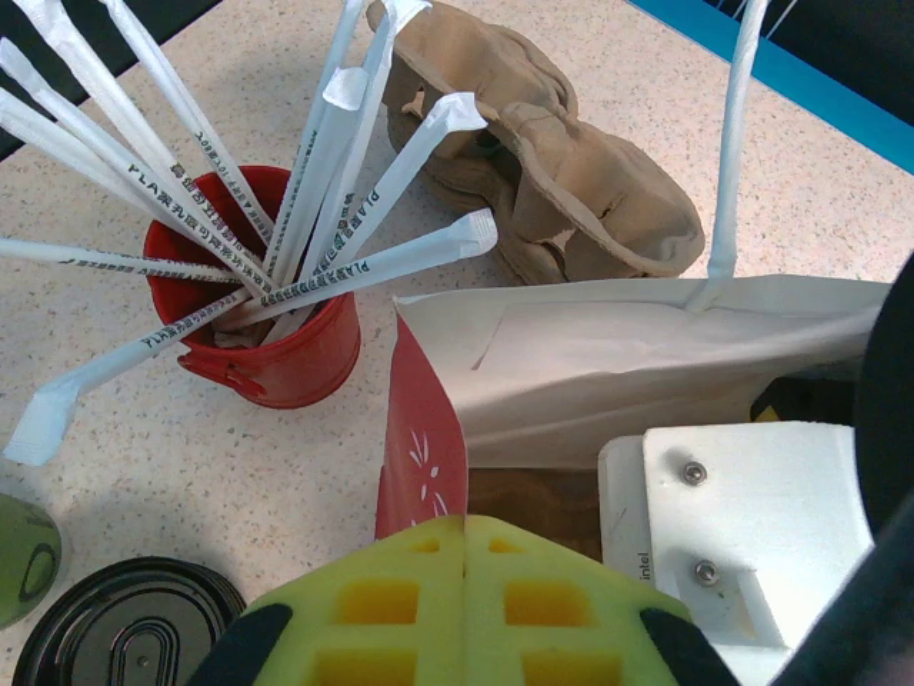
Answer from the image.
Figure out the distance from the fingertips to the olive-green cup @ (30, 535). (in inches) The Euclidean distance from the gripper fingertips to the olive-green cup @ (30, 535) is 11.0 inches.
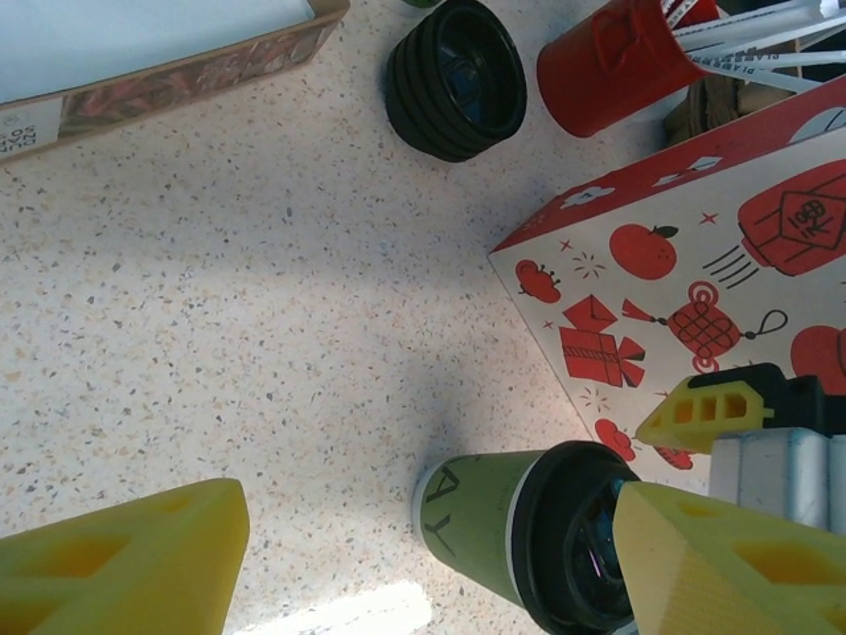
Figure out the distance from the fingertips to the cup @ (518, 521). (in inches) The Euclidean distance from the gripper fingertips to the cup @ (518, 521) is 5.8 inches.
